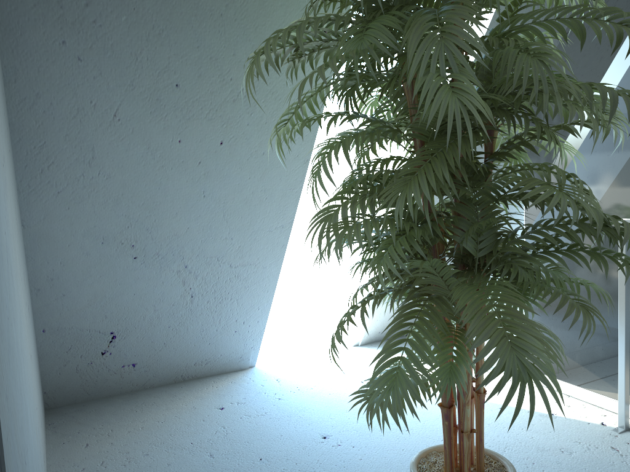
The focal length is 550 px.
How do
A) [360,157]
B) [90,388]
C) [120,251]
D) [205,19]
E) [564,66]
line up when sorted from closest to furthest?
1. [564,66]
2. [360,157]
3. [205,19]
4. [120,251]
5. [90,388]

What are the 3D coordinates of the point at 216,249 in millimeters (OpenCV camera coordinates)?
(-445, 60, 2472)

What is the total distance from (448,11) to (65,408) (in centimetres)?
259

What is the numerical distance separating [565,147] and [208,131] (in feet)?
4.05

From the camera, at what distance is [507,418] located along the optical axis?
238 cm

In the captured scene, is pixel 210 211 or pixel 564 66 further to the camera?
pixel 210 211

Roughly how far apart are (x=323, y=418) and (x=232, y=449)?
1.49 feet

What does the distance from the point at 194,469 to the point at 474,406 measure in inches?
44.8

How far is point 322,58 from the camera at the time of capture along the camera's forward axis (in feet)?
6.69

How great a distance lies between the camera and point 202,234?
2378mm

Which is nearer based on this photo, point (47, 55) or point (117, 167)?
point (47, 55)

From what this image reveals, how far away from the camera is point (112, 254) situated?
88.7 inches

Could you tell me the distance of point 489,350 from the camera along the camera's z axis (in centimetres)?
101

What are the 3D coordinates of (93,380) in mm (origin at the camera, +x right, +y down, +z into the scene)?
(-1105, 720, 2725)

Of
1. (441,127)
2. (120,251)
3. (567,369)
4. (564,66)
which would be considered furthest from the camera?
(567,369)

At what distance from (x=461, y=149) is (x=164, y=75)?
1.09m

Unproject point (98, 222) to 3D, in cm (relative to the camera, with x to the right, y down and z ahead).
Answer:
(-84, -5, 212)

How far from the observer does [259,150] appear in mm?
2206

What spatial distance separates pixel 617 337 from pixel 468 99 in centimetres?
177

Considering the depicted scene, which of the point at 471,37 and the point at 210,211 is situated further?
the point at 210,211

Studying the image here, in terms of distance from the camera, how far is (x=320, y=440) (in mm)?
2252

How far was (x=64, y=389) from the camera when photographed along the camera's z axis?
2688 mm

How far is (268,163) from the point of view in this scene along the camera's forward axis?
2267 millimetres
